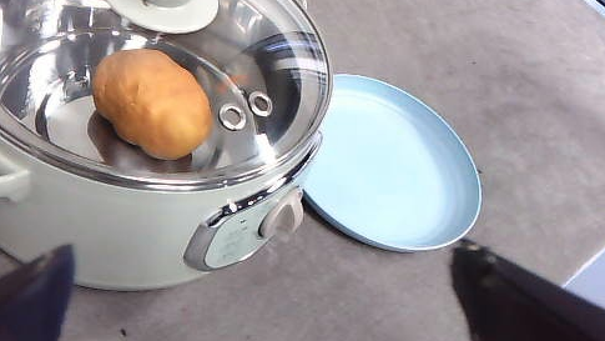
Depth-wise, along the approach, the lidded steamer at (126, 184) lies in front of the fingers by 14 cm.
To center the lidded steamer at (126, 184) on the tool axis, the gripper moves 7 cm to the left and 5 cm down.
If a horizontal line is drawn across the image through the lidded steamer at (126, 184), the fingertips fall below it.
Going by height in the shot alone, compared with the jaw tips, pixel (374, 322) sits lower.
